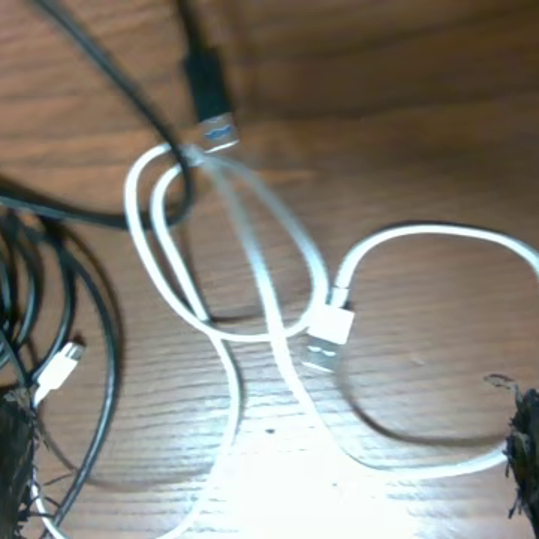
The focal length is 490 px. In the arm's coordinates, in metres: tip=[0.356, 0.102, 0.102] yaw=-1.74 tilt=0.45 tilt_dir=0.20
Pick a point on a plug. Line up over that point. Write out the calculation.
Plug: pixel (213, 104)
Where the gripper would land: (307, 347)
Offset right in the picture ≈ -0.040 m
Offset up in the picture ≈ 0.103 m
Picture right, in the arm's axes = (cos(yaw), sin(yaw)) = (cos(-1.74), sin(-1.74)) = (-0.168, -0.986)
Picture up, in the arm's axes = (-sin(yaw), cos(yaw)) = (0.986, -0.168)
Move = offset right × picture right + offset up × picture up = -0.040 × (-0.168, -0.986) + 0.103 × (0.986, -0.168) = (0.108, 0.022) m
New position = tip + move = (0.356, 0.102) + (0.108, 0.022) = (0.464, 0.124) m
Distance to move = √(0.108² + 0.022²) = 0.110 m
Lined up to begin with (within 0.02 m)? 0.110 ≥ 0.02, so no
